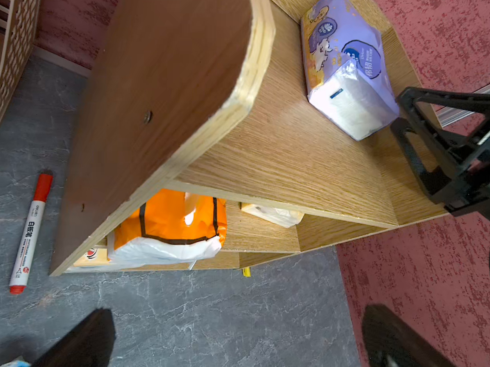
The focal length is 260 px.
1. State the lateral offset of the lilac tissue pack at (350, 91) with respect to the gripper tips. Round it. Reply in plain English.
The left/right displacement of the lilac tissue pack at (350, 91) relative to the tool tip is 11 cm right.
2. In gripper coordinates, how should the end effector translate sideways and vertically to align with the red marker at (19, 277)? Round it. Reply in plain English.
In gripper coordinates, pointing the fingers straight at the red marker at (19, 277) calls for a shift of 26 cm left and 16 cm down.
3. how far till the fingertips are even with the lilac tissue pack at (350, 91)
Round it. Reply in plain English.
For the fingertips to be even with the lilac tissue pack at (350, 91), the arm must advance 21 cm.
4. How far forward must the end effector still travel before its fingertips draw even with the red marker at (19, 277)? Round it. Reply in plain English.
The approach-axis offset between the TCP and the red marker at (19, 277) is 16 cm.
